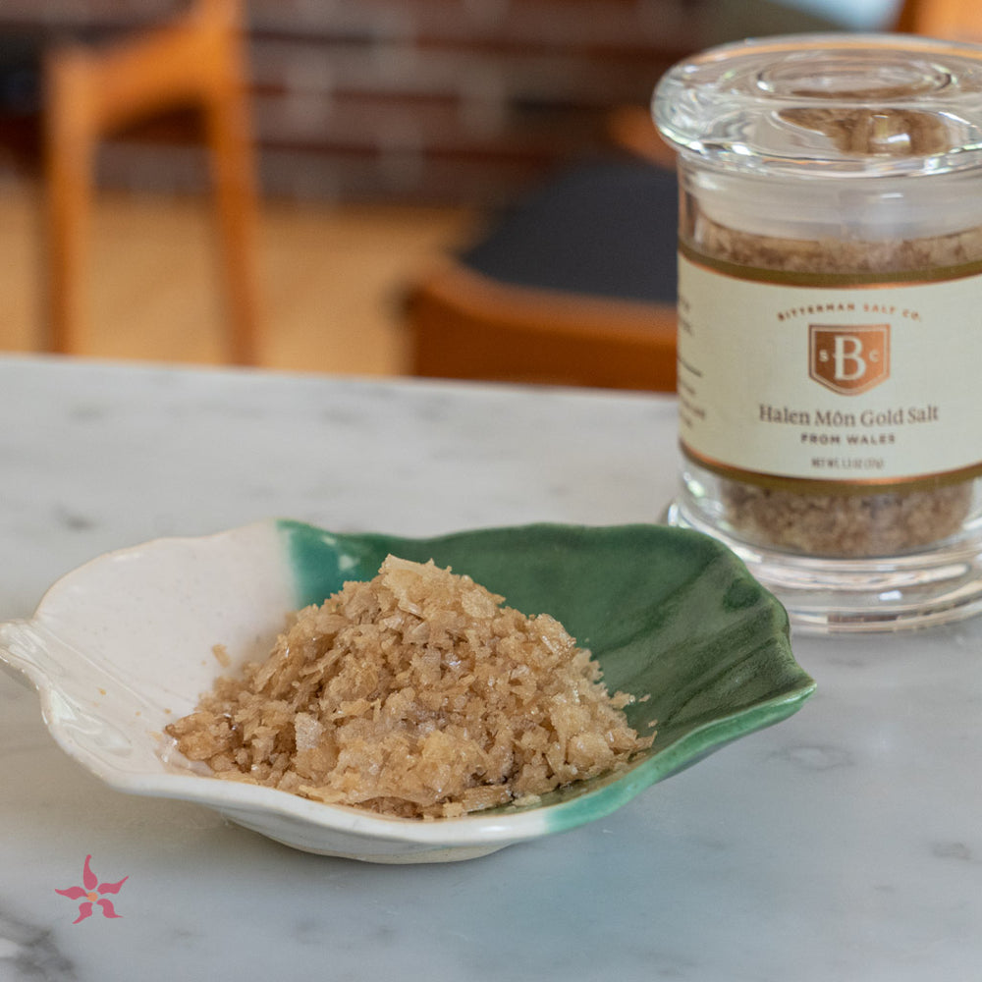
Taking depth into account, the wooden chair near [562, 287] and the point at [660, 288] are 0.3 ft apart.
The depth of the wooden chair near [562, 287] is 6.6 ft.
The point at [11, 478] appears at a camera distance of 4.6 ft.
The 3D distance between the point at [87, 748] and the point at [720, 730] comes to 1.0 ft.
